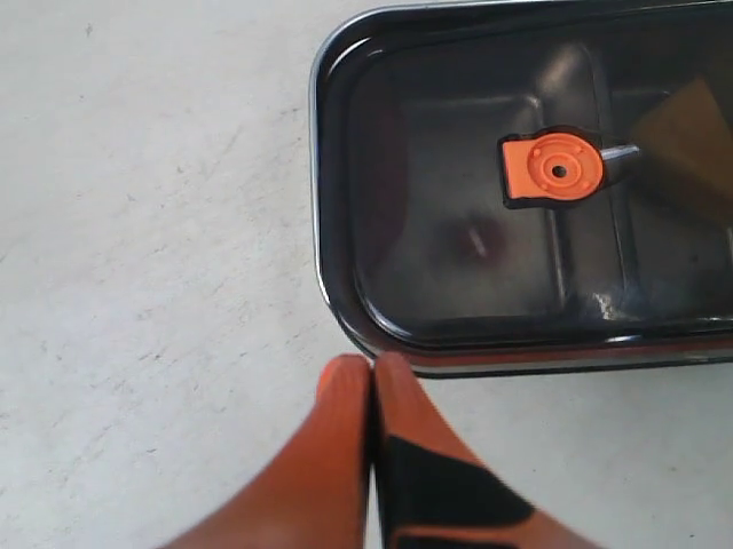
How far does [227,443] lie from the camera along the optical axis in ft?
0.875

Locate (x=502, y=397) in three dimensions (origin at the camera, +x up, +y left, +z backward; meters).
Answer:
(-0.071, -0.066, -0.271)

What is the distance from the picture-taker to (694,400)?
271 mm

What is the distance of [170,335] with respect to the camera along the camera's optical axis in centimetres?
27.6

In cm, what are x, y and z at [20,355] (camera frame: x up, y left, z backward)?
(-5.1, 16.6, -27.4)

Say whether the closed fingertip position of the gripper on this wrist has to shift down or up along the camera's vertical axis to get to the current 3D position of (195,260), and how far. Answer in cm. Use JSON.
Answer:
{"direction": "up", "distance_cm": 2.6}

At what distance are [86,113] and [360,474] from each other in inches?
11.21

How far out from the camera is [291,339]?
27.6cm

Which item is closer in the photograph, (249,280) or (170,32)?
(249,280)

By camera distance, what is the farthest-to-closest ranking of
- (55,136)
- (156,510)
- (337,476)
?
(55,136), (156,510), (337,476)

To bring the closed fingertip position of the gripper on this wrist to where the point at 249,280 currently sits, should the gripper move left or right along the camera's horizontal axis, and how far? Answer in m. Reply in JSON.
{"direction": "left", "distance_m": 0.060}

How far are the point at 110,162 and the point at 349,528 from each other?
0.277 metres

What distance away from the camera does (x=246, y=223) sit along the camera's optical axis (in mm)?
288

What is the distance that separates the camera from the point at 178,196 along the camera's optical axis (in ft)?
0.953

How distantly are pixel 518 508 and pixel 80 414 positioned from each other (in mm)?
258

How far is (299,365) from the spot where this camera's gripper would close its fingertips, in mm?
160

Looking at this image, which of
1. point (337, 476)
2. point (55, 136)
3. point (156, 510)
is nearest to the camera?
point (337, 476)

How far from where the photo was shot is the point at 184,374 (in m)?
0.273

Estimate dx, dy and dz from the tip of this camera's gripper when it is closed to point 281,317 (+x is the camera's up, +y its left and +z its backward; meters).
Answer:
(-0.002, 0.043, -0.159)

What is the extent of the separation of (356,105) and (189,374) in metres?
0.153

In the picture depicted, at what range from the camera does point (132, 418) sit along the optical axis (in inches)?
10.57

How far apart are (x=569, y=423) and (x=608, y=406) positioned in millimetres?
21

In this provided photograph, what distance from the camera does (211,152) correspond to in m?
0.296

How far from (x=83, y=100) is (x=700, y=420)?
1.141ft

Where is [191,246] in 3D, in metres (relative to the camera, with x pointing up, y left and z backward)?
(0.001, 0.087, -0.285)

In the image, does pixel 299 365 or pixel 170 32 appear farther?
pixel 170 32
